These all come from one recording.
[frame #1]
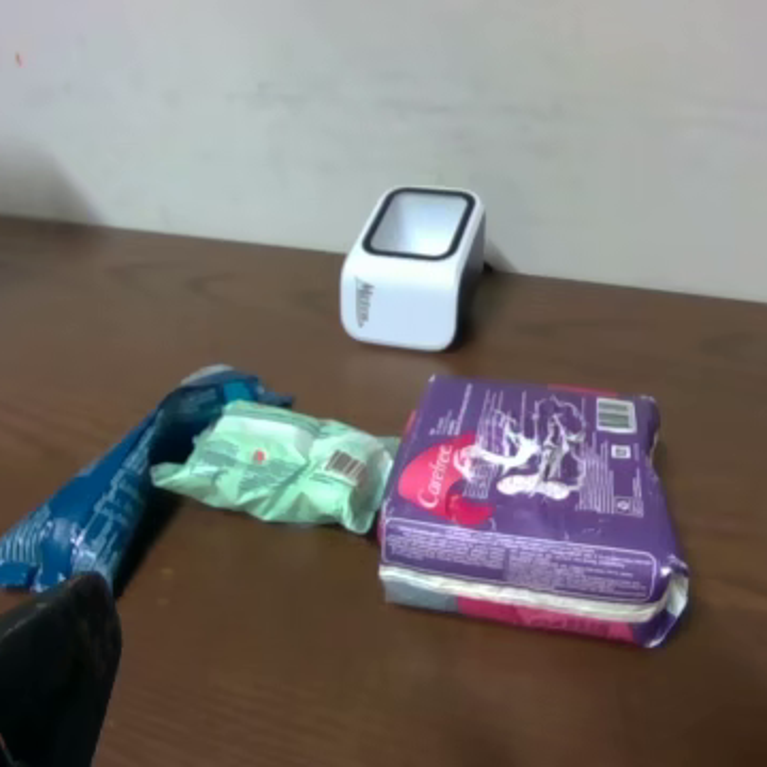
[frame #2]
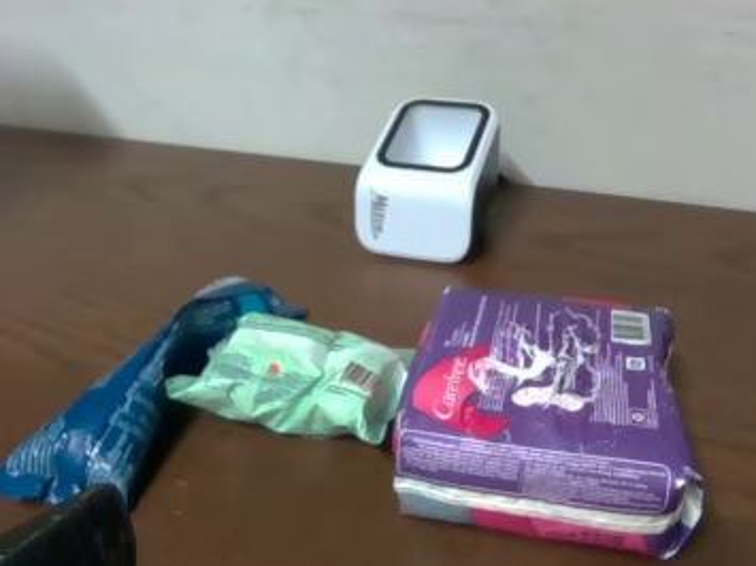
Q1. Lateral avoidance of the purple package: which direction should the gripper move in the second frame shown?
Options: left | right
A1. left

